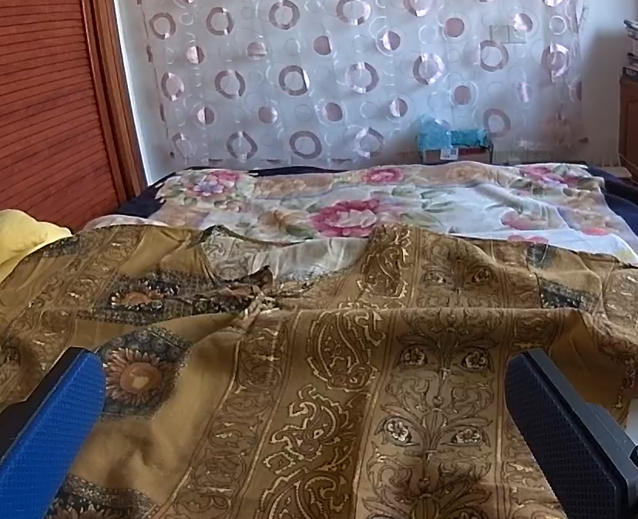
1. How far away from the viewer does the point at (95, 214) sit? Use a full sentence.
The range from the camera to the point at (95, 214) is 1288 mm.
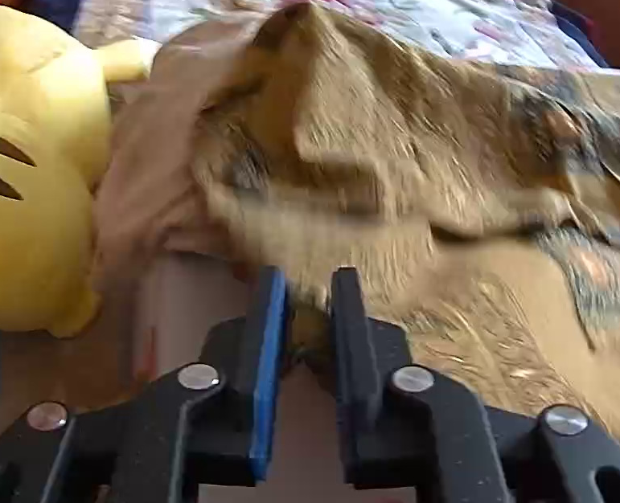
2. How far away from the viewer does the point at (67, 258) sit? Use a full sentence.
The range from the camera to the point at (67, 258) is 438 mm.
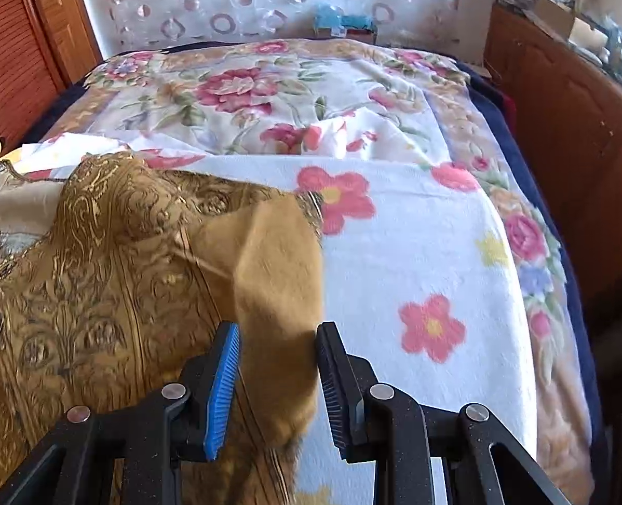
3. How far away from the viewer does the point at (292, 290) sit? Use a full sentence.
The range from the camera to the point at (292, 290) is 122 mm.
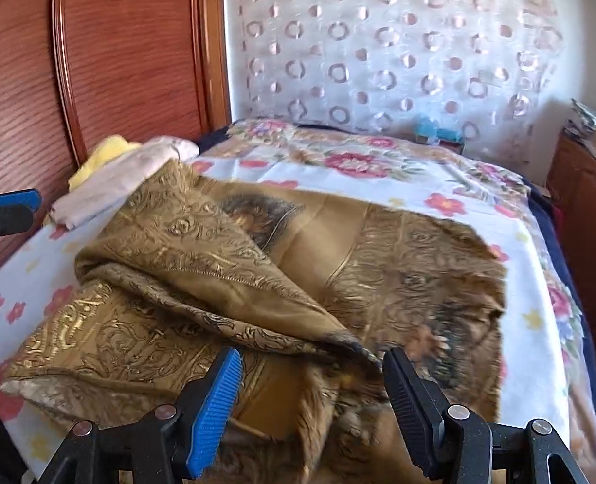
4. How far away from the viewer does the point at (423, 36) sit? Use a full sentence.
The range from the camera to the point at (423, 36) is 1404 mm.
